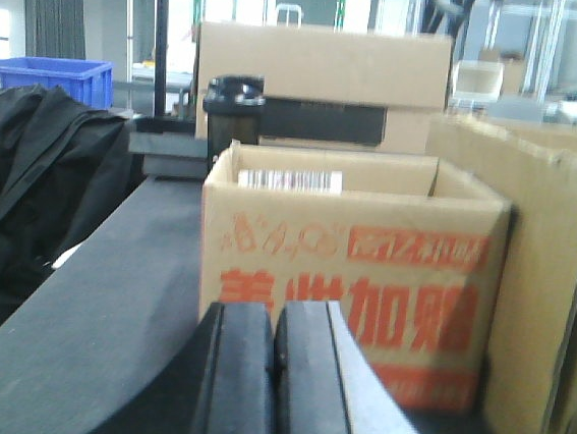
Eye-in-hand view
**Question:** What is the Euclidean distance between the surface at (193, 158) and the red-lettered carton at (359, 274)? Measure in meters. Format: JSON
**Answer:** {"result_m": 0.579}

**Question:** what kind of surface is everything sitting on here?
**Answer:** It's a flat, dark grey surface.

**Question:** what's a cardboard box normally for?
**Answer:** Packing, storing or shipping goods.

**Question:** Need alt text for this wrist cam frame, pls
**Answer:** An open cardboard box with large red lettering sits in front of a gripper, with more cardboard around it.

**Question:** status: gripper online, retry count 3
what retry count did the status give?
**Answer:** The retry count is 3.

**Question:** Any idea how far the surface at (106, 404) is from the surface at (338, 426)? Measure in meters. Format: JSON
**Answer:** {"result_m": 0.319}

